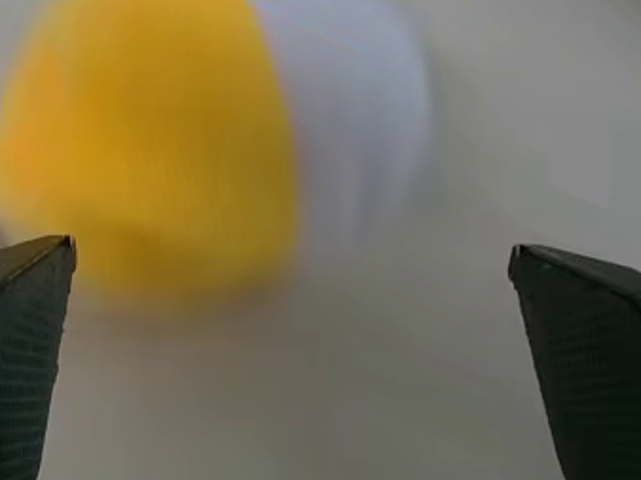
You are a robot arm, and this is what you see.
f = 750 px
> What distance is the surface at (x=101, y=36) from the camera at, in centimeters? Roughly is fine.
It's roughly 12 cm from the lens.
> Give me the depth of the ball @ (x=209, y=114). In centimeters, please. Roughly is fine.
Maybe 12 cm.
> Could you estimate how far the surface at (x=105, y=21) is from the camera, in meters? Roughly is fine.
Its depth is about 0.12 m.
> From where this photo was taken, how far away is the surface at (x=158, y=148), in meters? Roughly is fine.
About 0.12 m.
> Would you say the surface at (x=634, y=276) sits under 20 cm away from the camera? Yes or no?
Yes.
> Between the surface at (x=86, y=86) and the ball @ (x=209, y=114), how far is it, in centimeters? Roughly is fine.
Roughly 2 cm.
